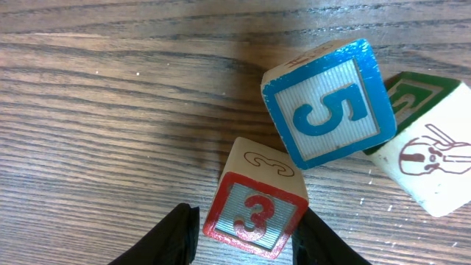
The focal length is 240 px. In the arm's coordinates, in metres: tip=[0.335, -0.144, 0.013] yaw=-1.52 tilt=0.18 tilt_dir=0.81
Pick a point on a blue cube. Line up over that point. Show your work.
Blue cube: pixel (328, 107)
Spot straight below the gripper: (234, 217)
Gap right in the picture ≈ 0.028 m
Gap up in the picture ≈ 0.049 m
Picture right, in the arm's axes = (cos(yaw), sin(yaw)) = (cos(-1.52), sin(-1.52)) = (0.051, -0.999)
Picture up, in the arm's axes = (-sin(yaw), cos(yaw)) = (0.999, 0.051)
Move = gap right × picture right + gap up × picture up = 0.028 × (0.051, -0.999) + 0.049 × (0.999, 0.051) = (0.050, -0.025) m
Target = tip + move = (0.335, -0.144) + (0.050, -0.025) = (0.385, -0.169) m
Length of the move = √(0.050² + (-0.025)²) = 0.056 m
Lined up to begin with (within 0.02 m)? 0.056 ≥ 0.02, so no
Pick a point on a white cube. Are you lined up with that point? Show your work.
White cube: pixel (431, 162)
Spot straight below the gripper: (234, 217)
Gap right in the picture ≈ 0.058 m
Gap up in the picture ≈ 0.034 m
Picture right, in the arm's axes = (cos(yaw), sin(yaw)) = (cos(-1.52), sin(-1.52)) = (0.051, -0.999)
Picture up, in the arm's axes = (-sin(yaw), cos(yaw)) = (0.999, 0.051)
Move = gap right × picture right + gap up × picture up = 0.058 × (0.051, -0.999) + 0.034 × (0.999, 0.051) = (0.037, -0.056) m
Target = tip + move = (0.335, -0.144) + (0.037, -0.056) = (0.372, -0.200) m
Length of the move = √(0.037² + (-0.056)²) = 0.067 m
Lined up (within 0.02 m)? 0.067 ≥ 0.02, so no
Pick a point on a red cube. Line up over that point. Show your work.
Red cube: pixel (253, 213)
Spot straight below the gripper: (234, 217)
Gap right in the picture ≈ 0.008 m
Gap up in the picture ≈ 0.010 m
Picture right, in the arm's axes = (cos(yaw), sin(yaw)) = (cos(-1.52), sin(-1.52)) = (0.051, -0.999)
Picture up, in the arm's axes = (-sin(yaw), cos(yaw)) = (0.999, 0.051)
Move = gap right × picture right + gap up × picture up = 0.008 × (0.051, -0.999) + 0.010 × (0.999, 0.051) = (0.010, -0.007) m
Target = tip + move = (0.335, -0.144) + (0.010, -0.007) = (0.345, -0.151) m
Length of the move = √(0.010² + (-0.007)²) = 0.012 m
Lined up to begin with (within 0.02 m)? 0.012 < 0.02, so yes
